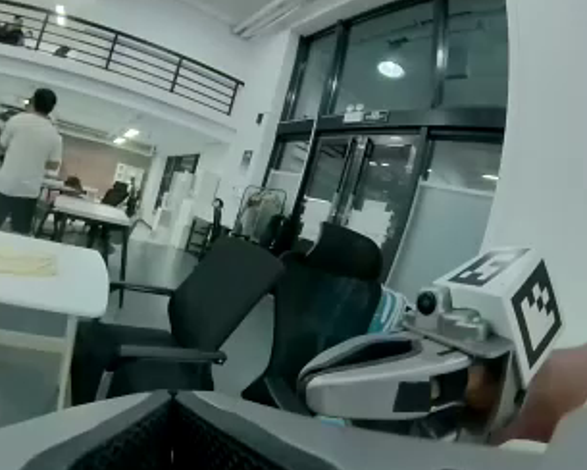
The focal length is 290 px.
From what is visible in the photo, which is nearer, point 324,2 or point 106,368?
point 106,368

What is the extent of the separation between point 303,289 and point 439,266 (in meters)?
2.502

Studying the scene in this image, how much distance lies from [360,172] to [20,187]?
3.762 meters

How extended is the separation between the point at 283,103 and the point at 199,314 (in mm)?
4992

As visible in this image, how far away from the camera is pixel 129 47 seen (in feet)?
13.720

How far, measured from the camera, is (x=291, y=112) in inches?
209.51

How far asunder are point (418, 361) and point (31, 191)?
2668mm

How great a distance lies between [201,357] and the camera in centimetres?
79.3

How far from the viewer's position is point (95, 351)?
85.8 centimetres

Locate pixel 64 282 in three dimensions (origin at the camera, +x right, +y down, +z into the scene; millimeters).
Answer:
(-656, 141, 665)

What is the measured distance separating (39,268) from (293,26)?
5838 millimetres

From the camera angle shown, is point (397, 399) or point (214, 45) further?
point (214, 45)

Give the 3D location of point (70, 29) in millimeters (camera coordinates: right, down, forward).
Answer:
(-3466, -3774, 3463)

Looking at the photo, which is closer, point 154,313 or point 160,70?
point 154,313

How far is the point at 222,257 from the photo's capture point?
1210mm

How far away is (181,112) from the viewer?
505.2 centimetres

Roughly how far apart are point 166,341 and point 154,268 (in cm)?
293.4

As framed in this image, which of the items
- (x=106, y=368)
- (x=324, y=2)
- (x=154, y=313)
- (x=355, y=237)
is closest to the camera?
(x=106, y=368)

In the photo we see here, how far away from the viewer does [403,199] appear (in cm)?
346.7

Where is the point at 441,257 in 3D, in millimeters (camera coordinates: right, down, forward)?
(1528, 210, 3124)

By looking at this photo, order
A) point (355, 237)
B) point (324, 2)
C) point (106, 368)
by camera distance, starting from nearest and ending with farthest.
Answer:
point (106, 368) → point (355, 237) → point (324, 2)

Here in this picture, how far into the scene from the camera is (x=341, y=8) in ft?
13.755

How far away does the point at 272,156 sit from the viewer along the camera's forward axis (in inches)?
208.89
